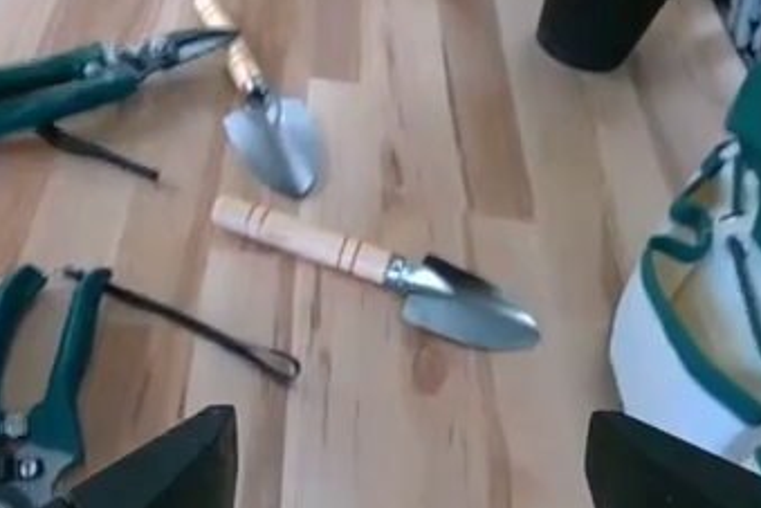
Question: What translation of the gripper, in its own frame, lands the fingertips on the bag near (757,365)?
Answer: 0.13 m right, 0.04 m down, 0.14 m forward

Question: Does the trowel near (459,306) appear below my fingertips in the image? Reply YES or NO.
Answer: NO

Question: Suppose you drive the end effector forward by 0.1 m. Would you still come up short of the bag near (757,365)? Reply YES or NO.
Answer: YES

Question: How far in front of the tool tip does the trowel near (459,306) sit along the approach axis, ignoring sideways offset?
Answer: roughly 0.25 m

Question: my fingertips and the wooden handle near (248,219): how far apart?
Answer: roughly 0.28 m

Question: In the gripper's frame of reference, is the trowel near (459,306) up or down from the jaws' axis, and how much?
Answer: 0.06 m down

